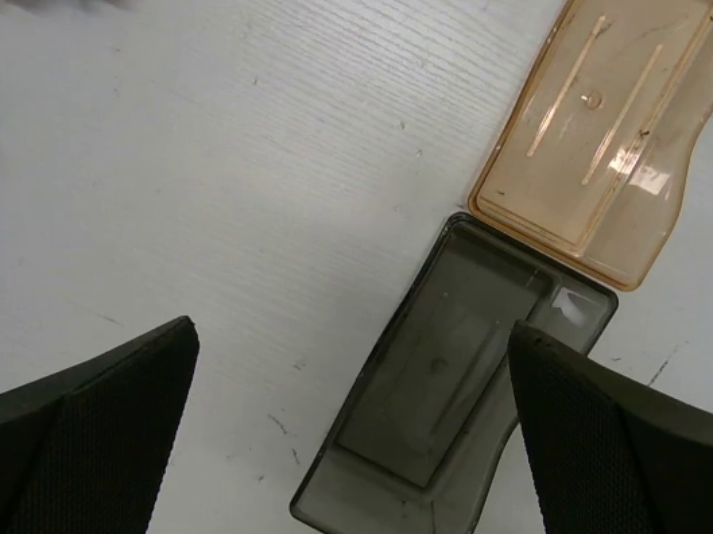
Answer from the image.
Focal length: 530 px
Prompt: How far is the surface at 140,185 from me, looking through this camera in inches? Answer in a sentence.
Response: The camera is separated from the surface at 140,185 by 11.7 inches.

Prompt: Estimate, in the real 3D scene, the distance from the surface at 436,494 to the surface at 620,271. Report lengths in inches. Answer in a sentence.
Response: The distance separating the surface at 436,494 and the surface at 620,271 is roughly 6.4 inches.

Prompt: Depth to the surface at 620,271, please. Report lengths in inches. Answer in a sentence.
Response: From the viewpoint of this photo, the surface at 620,271 is 8.7 inches away.

